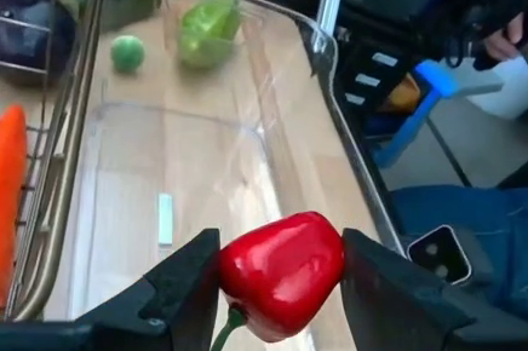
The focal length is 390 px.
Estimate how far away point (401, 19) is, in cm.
66.9
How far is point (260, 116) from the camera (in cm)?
38.1
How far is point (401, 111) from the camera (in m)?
1.071
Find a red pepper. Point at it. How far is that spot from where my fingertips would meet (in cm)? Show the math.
Where the fingertips would meet: pixel (269, 250), depth ≈ 11.0 cm
Red pepper: pixel (282, 262), depth ≈ 9.1 cm
Forward = object depth - fingertip depth = 9.1 - 11.0 = -1.9 cm
Right of the fingertips ≈ 0.1 cm
Down from the fingertips ≈ -0.1 cm
Straight-line distance = √(forward² + right² + down²) = √((-1.9)² + 0.1² + (-0.1)²) = 1.9 cm
